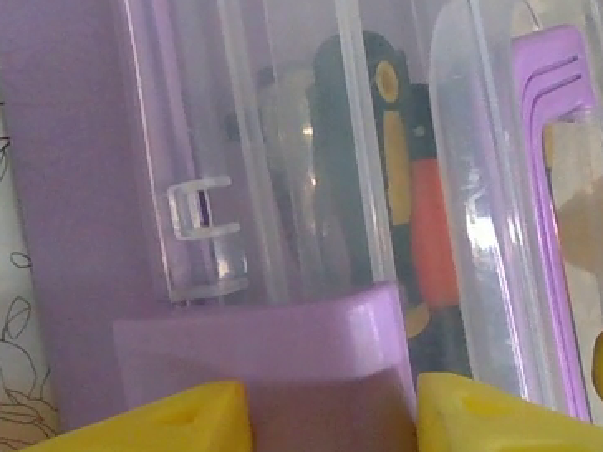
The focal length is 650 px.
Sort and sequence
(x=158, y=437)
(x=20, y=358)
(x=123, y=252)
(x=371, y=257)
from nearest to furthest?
(x=158, y=437) < (x=371, y=257) < (x=123, y=252) < (x=20, y=358)

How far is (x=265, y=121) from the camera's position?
104 mm

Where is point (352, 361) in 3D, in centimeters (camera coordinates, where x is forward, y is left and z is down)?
(8.7, -0.7, 1.8)

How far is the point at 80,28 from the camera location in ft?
0.42

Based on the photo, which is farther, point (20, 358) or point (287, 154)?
point (20, 358)

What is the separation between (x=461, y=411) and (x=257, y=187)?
0.151 feet

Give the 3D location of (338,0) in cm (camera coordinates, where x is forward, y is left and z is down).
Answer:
(9.9, -0.6, -3.5)

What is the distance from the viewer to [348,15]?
99mm

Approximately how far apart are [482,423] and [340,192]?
39 mm

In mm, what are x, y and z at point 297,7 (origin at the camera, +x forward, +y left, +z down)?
(101, 1, -35)

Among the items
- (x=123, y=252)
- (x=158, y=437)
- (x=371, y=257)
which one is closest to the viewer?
(x=158, y=437)

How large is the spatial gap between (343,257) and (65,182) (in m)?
0.07

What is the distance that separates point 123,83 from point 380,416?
2.99 inches

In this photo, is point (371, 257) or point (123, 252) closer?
point (371, 257)

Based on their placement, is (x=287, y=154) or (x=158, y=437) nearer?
(x=158, y=437)

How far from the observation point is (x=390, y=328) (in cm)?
9.0

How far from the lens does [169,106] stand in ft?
0.36

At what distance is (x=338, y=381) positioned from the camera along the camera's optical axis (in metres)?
0.09

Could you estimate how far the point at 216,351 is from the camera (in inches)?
4.01

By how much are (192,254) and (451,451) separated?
0.06 metres

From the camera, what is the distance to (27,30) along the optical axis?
145 millimetres

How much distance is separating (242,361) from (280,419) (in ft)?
0.03

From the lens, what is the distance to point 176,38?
0.11 m
